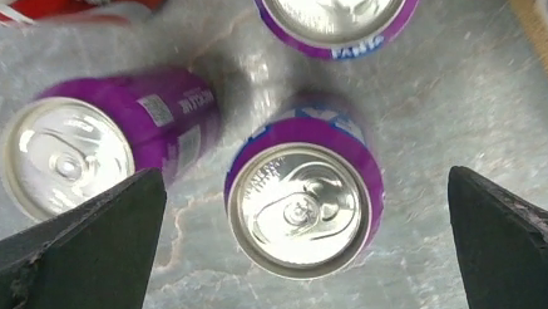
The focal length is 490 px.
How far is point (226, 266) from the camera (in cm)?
31.2
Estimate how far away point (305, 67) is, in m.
0.287
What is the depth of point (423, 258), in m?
0.301
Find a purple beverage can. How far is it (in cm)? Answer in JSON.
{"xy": [305, 186], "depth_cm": 17.8}
